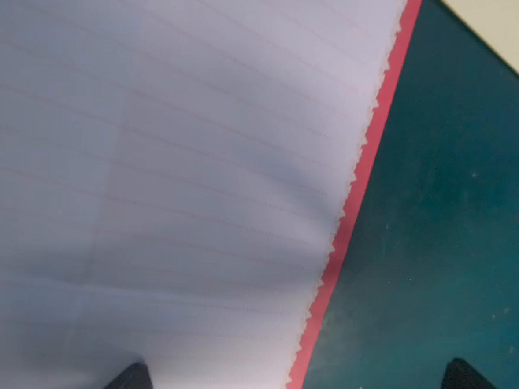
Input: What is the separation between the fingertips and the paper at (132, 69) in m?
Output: 0.094 m.
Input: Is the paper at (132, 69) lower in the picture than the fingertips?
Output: No.
